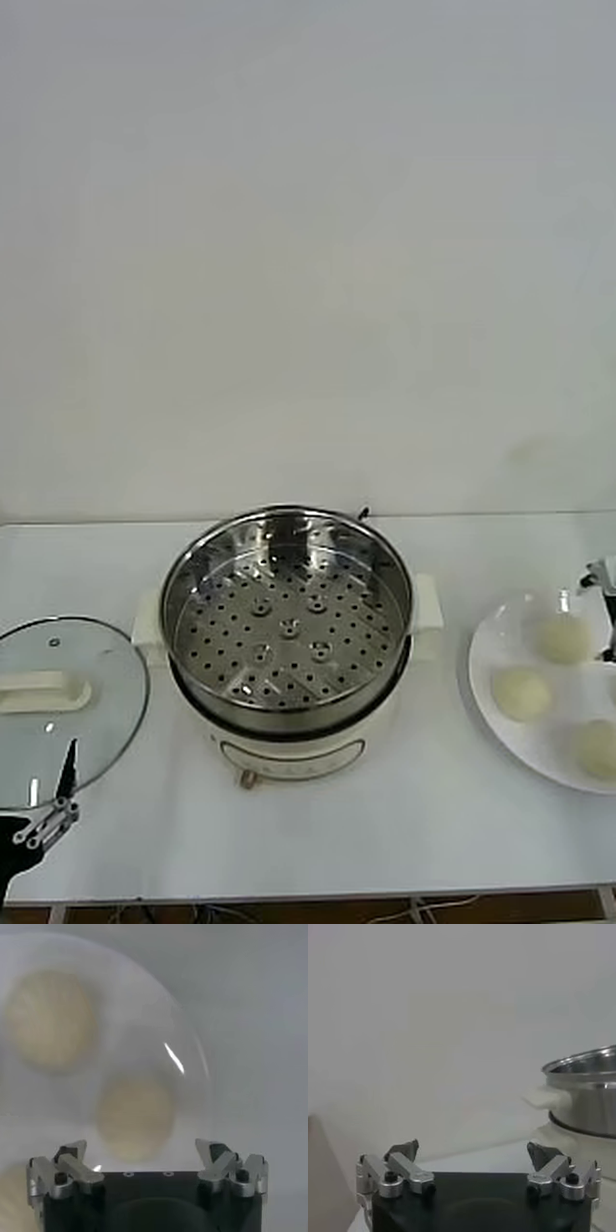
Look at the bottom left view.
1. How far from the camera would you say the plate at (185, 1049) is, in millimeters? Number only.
279
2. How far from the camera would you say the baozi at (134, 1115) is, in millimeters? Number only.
278
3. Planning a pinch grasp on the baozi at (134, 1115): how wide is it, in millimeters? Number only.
79
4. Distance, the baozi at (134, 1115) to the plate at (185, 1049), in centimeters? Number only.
8.4
